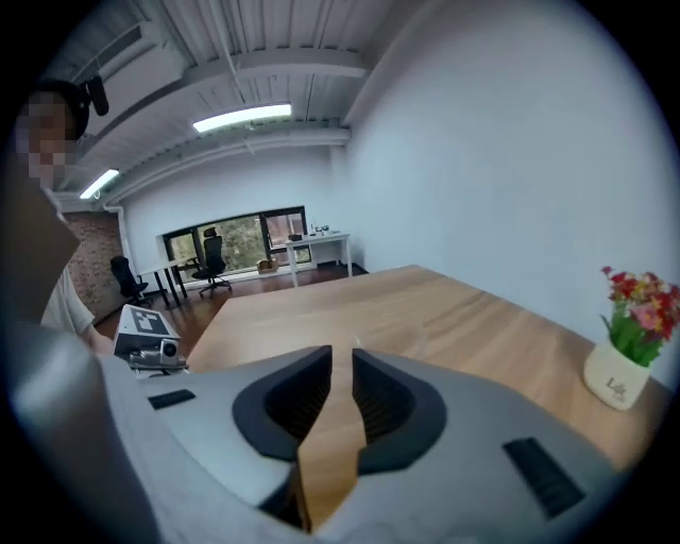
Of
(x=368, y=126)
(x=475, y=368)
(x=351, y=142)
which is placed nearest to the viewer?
(x=475, y=368)

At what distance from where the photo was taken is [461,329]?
27.6 cm

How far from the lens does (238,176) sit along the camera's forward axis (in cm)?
263.9

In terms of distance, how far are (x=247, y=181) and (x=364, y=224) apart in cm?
254.4

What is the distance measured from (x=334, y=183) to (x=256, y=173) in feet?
5.22

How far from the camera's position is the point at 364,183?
2.08 metres

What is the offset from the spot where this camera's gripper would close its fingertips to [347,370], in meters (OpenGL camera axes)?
(0.021, -0.109, -0.127)

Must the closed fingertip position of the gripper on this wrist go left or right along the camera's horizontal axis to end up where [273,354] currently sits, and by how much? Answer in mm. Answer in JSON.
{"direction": "left", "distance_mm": 119}

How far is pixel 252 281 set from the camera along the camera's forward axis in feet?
10.32

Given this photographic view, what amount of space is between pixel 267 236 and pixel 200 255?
165.1cm

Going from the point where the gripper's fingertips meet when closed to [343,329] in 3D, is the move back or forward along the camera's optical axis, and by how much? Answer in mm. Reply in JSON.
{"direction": "forward", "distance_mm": 227}

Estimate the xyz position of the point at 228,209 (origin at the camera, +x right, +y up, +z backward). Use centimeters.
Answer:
(-231.0, 127.7, -283.0)

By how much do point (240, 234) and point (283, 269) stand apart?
1.26 m

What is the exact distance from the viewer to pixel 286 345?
0.968 feet

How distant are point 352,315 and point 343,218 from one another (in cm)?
289.6

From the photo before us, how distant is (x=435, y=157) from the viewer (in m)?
0.89

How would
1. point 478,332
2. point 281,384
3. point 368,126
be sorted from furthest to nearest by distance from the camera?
point 368,126 > point 478,332 > point 281,384

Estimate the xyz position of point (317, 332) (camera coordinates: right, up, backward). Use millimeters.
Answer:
(-48, -134, -332)

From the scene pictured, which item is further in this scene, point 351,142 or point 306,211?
point 306,211

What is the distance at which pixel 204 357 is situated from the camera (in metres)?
0.25

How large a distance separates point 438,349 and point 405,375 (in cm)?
25.6

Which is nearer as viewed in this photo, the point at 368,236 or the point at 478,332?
the point at 478,332

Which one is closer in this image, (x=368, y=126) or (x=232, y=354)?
(x=232, y=354)

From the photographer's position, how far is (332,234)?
2633 millimetres

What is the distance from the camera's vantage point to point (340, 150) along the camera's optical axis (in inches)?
101.94

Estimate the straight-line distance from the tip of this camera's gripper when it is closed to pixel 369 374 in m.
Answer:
0.04

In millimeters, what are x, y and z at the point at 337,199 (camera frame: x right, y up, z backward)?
(-37, 1404, -2967)
